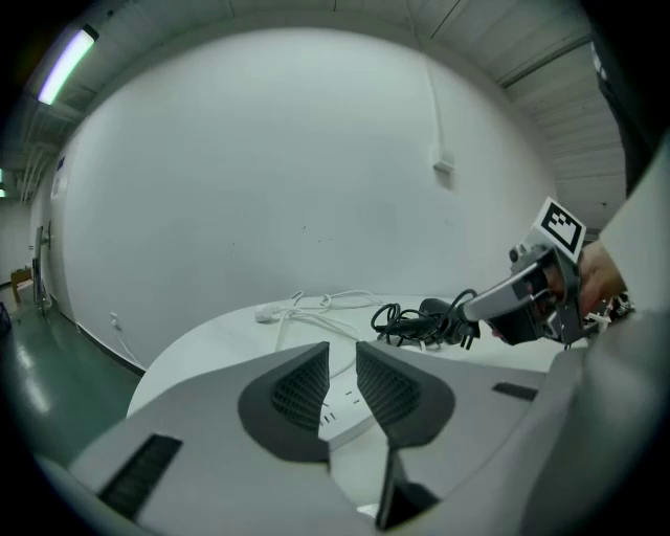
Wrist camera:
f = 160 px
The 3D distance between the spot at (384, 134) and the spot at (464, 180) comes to 42.6 cm.
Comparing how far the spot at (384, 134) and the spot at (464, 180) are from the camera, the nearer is the spot at (384, 134).
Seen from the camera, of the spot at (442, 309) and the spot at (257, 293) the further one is the spot at (257, 293).
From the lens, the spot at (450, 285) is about 63.0 cm away.
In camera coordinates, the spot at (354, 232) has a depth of 53.4 cm.
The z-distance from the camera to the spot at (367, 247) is 54.8 cm.
